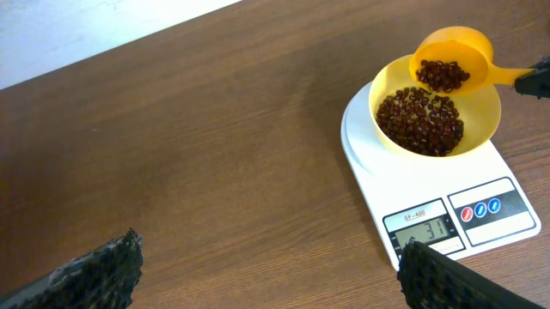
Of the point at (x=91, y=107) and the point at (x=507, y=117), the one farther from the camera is the point at (x=91, y=107).
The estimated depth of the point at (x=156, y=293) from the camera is 33 cm.
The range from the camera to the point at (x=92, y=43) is 49 cm.
